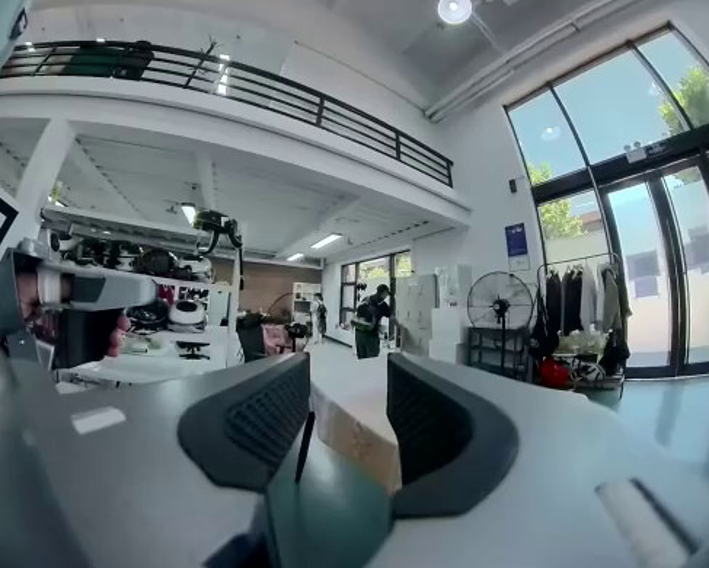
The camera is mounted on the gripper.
what's the real distance the table at (360,437) to pixel (537,379)
a. 148 cm
b. 281 cm
=> b
How far does the table at (360,437) lie from the point of view of this shot?
a. 64 cm
b. 131 cm
=> a
Pick the nearer of pixel (537,379) and pixel (478,192).
a. pixel (537,379)
b. pixel (478,192)
=> a
Estimate, in the real 3D scene, the distance from pixel (478,192) to pixel (206,165).
a. 260 cm
b. 636 cm
c. 407 cm
d. 993 cm
=> c
Looking at this photo, what's the depth of pixel (329,99)?
a. 118 cm
b. 425 cm
c. 224 cm
d. 62 cm
=> c
I'd like the distance from the camera to pixel (387,99).
a. 152 cm
b. 1250 cm
c. 307 cm
d. 619 cm
=> c
Is pixel (348,284) in front of pixel (252,80), as seen from the camera?
a. No
b. Yes
=> a
